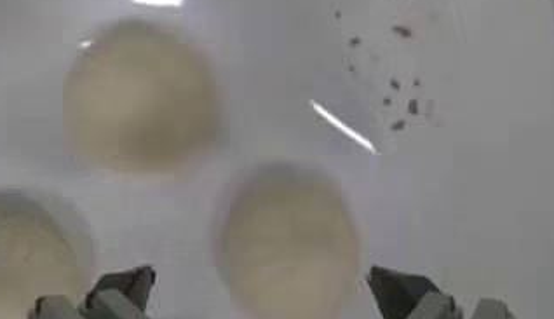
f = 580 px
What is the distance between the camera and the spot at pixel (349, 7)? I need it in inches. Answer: Close to 15.9in.
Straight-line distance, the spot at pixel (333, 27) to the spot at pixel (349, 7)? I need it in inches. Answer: I get 0.8in.
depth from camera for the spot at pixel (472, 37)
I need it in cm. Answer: 44.1cm from the camera.
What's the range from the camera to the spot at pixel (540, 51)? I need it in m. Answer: Maybe 0.463m.
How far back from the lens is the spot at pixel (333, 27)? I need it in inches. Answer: Estimated at 15.6in.
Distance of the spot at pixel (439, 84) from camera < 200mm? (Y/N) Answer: N.
